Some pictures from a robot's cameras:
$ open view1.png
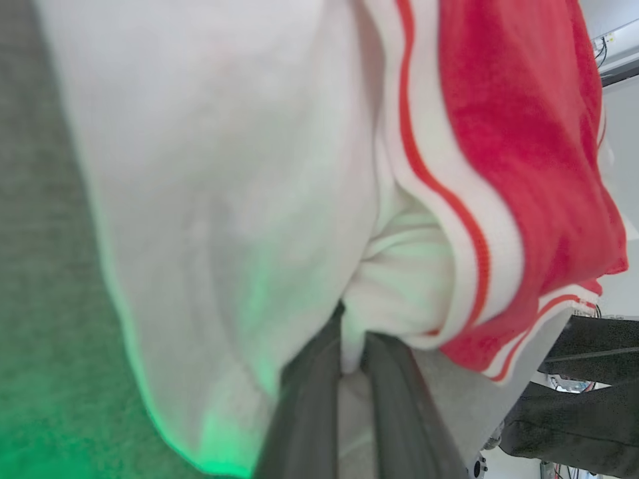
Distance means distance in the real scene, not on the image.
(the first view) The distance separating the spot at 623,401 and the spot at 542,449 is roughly 17.3 centimeters.
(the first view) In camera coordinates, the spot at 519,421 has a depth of 60.1 centimeters.
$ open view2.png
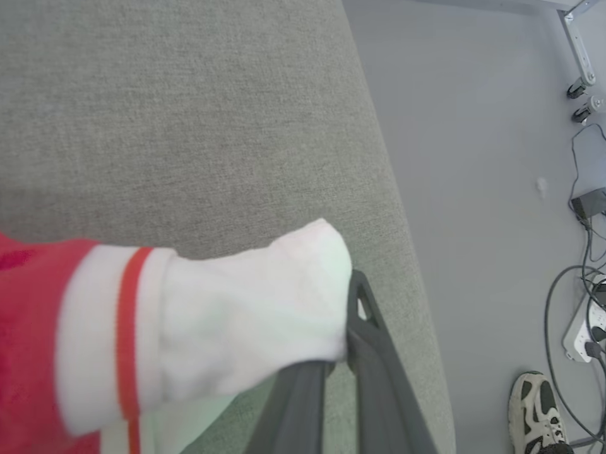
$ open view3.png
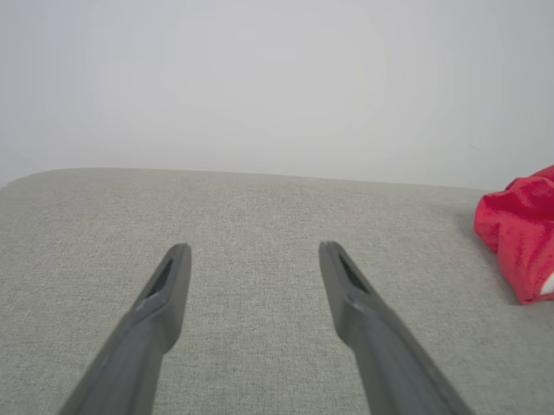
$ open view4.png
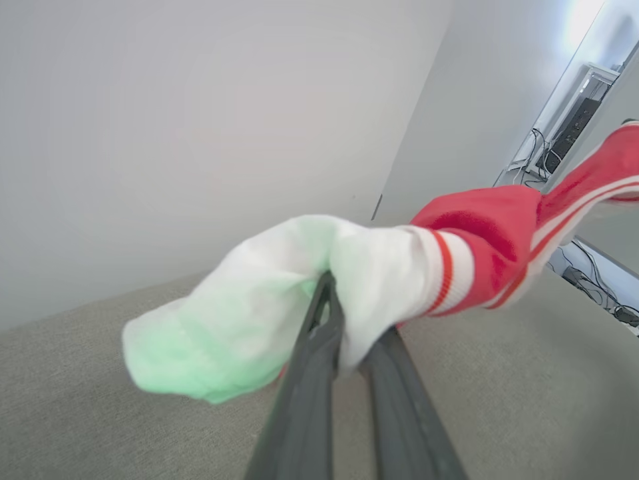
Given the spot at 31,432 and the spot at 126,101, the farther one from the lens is the spot at 126,101.
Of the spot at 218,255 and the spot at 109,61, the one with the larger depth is the spot at 218,255.
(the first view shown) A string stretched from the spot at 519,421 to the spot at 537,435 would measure 3.7 centimeters.
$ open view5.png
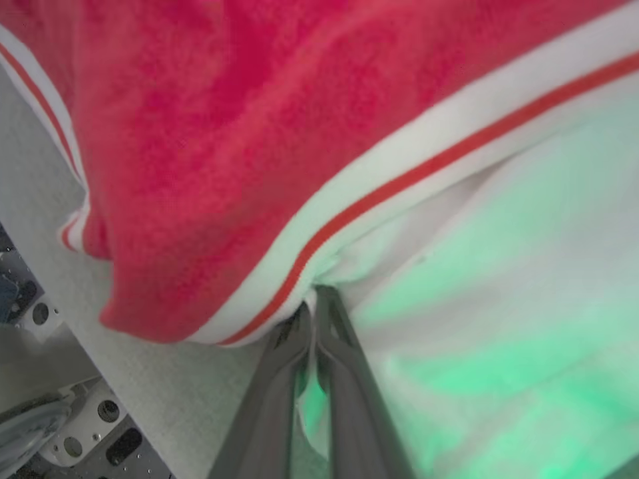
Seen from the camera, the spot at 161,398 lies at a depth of 11.4 centimeters.
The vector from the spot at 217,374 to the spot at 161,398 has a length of 2.6 centimeters.
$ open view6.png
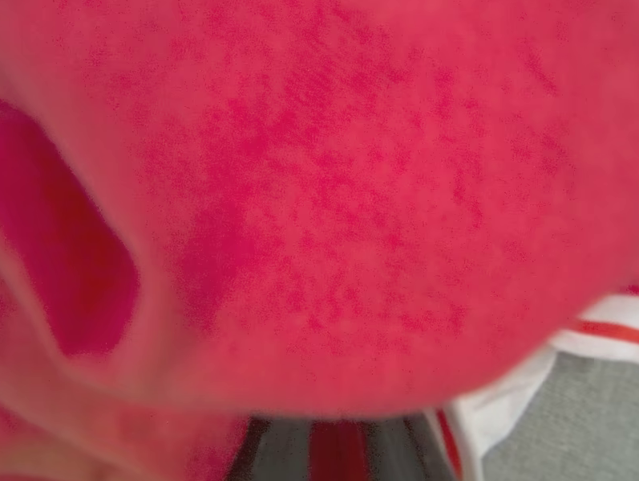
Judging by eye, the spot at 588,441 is 11.7 centimeters from the camera.
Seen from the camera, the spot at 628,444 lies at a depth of 11.8 centimeters.
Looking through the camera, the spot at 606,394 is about 12.0 centimeters away.
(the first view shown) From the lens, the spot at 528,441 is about 59.5 centimeters away.
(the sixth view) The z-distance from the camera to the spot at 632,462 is 11.8 centimeters.
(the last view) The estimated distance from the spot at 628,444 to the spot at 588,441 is 1.5 centimeters.
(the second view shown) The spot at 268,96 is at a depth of 19.4 centimeters.
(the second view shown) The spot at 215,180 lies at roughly 17.3 centimeters from the camera.
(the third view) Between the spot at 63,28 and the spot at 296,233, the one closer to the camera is the spot at 296,233.
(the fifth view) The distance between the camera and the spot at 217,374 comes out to 10.9 centimeters.
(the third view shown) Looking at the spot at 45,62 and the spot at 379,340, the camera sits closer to the spot at 379,340.
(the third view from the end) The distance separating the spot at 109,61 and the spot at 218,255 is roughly 30.2 centimeters.
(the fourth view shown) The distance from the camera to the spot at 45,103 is 31.4 centimeters.
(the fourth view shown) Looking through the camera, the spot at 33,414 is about 27.8 centimeters away.
